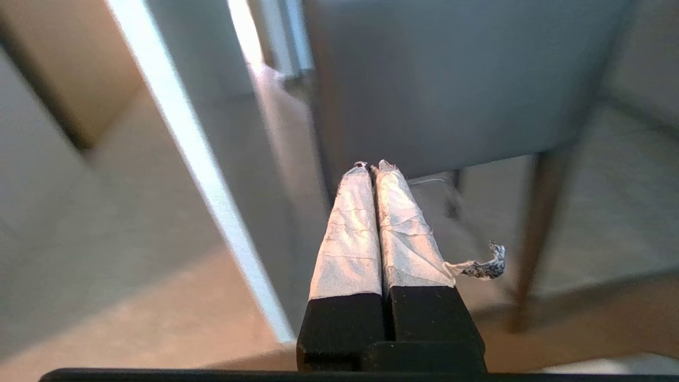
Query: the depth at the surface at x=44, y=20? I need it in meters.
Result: ~1.710 meters
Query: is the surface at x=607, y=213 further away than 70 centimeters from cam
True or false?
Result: true
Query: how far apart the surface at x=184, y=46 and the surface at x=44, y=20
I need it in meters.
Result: ~1.885 meters
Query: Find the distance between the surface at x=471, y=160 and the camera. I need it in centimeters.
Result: ~48.2 centimeters
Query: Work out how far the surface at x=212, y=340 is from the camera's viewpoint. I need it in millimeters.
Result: ~922 millimeters
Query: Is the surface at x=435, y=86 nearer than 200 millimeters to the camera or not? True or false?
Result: false
